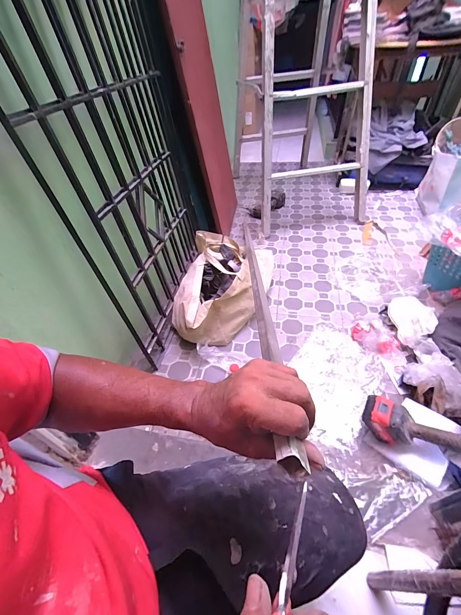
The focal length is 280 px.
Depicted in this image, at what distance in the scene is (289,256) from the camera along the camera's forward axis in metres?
1.41

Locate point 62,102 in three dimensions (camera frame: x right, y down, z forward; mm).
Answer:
(-350, -426, 579)

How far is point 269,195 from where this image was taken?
1432mm

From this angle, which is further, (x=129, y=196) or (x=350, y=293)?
(x=350, y=293)

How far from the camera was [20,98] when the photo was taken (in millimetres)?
506

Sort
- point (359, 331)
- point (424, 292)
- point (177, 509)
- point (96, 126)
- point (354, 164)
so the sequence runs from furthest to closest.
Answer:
1. point (354, 164)
2. point (424, 292)
3. point (359, 331)
4. point (96, 126)
5. point (177, 509)

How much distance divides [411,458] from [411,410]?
5.14 inches

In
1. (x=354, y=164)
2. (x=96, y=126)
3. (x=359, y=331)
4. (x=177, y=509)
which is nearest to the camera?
(x=177, y=509)

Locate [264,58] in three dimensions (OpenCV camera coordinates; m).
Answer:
(0.139, -1.025, 1.149)

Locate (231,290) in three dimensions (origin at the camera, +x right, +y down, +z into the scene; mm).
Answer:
(3, -60, 988)

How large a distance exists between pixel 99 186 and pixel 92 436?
2.096ft

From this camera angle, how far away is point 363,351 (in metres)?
0.97

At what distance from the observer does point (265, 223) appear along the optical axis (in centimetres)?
149.3

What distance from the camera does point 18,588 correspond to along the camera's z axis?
0.572ft

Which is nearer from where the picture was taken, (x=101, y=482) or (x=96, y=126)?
(x=101, y=482)

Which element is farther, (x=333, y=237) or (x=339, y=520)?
(x=333, y=237)

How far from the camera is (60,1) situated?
533 millimetres

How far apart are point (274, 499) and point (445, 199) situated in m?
1.61

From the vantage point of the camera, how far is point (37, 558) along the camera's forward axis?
19.5 centimetres

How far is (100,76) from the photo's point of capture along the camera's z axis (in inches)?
26.26

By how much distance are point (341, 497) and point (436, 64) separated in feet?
8.75

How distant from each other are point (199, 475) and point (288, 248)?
1.24 metres

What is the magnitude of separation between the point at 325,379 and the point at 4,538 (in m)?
0.86
